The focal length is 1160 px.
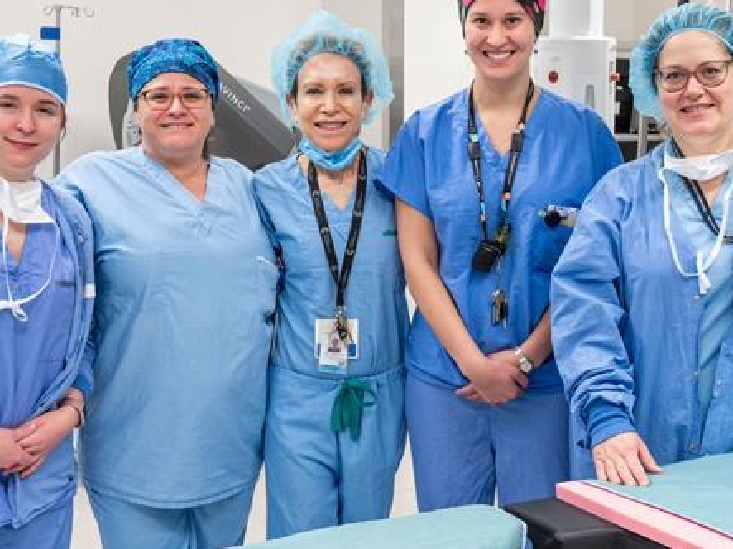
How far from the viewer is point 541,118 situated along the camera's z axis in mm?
2222

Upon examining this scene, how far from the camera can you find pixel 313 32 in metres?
2.22

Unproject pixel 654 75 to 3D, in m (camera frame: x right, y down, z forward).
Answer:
(0.50, -0.34, 2.00)

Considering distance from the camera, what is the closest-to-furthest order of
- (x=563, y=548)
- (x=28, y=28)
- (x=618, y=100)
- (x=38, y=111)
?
(x=563, y=548) < (x=38, y=111) < (x=28, y=28) < (x=618, y=100)

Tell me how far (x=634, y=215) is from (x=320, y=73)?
69cm

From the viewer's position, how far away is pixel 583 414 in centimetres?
179

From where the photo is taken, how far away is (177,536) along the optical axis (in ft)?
7.02

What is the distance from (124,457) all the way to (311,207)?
1.88 ft

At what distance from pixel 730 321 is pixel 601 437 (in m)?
0.30

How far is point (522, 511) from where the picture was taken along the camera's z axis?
1.45m

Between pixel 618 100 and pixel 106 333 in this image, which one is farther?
pixel 618 100

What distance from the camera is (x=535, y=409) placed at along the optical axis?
219cm

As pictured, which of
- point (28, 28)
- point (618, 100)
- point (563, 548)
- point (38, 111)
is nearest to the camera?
point (563, 548)

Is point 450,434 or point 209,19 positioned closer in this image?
point 450,434

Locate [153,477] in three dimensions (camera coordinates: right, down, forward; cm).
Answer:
(-38, 37, 209)

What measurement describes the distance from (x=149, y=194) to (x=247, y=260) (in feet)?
0.70

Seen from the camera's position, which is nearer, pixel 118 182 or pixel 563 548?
pixel 563 548

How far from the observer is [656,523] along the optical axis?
4.52ft

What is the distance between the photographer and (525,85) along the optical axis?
2231 millimetres

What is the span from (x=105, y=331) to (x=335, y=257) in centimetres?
44

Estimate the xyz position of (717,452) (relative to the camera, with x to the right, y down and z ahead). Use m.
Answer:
(0.55, 0.28, 1.83)

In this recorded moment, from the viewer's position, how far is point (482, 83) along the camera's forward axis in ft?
7.32

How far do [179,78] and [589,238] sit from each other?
79 centimetres
